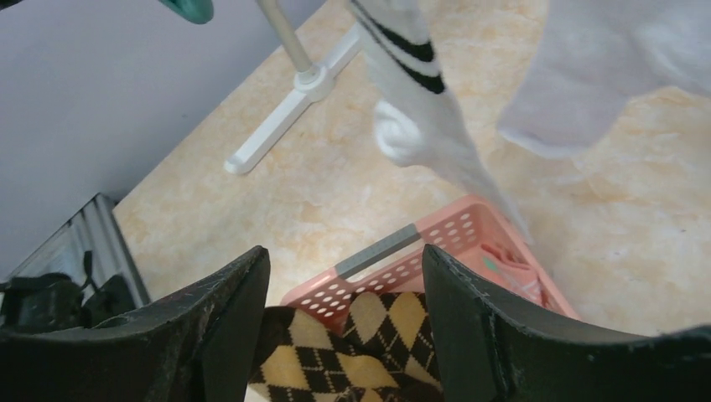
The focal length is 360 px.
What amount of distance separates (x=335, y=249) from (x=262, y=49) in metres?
0.469

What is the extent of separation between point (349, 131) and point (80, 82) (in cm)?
42.6

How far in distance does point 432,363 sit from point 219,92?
2.018 feet

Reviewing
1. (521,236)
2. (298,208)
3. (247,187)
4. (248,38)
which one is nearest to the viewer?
(521,236)

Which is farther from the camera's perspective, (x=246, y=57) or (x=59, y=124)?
(x=246, y=57)

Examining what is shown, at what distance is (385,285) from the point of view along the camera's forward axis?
35.7 cm

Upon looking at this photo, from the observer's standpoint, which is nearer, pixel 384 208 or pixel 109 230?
pixel 384 208

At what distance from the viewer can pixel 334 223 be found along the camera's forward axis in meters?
0.445

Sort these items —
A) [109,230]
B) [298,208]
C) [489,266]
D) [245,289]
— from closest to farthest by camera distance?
[245,289], [489,266], [298,208], [109,230]

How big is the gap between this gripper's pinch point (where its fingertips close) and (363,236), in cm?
27.4

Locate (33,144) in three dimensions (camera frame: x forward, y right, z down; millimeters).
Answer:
(559, -504, -92)

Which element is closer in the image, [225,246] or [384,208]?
[384,208]

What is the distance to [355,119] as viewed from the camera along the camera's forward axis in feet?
1.674

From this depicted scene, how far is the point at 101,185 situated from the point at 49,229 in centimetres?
11.9

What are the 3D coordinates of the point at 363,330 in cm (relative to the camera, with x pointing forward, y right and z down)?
(31.9, 0.7, 11.2)

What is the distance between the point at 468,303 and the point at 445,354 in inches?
1.18

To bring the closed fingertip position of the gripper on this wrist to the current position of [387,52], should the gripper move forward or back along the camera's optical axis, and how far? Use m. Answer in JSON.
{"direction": "back", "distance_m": 0.044}

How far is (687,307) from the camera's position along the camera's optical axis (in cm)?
28.3

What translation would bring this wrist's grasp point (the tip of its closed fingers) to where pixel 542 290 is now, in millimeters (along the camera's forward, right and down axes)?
(110, 139, 42)

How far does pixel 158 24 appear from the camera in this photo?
57.1 centimetres

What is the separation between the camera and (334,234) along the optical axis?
1.437ft

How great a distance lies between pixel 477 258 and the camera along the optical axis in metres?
0.352

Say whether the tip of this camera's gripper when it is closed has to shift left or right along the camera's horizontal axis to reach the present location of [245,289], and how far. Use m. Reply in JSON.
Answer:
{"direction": "left", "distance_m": 0.030}

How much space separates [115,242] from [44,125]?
20.8 cm

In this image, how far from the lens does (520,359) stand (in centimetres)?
6.4

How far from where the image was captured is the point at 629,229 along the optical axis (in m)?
0.323

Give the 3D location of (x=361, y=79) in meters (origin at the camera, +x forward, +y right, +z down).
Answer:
(0.542, 0.009, -0.186)
